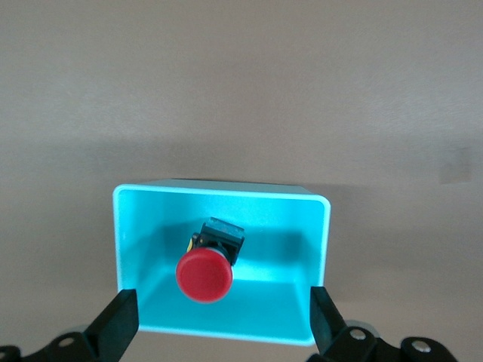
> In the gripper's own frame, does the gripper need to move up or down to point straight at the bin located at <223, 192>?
up
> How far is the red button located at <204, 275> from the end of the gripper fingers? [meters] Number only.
0.036
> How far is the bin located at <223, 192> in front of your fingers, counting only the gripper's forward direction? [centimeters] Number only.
4.3
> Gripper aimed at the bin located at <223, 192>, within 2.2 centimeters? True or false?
False.
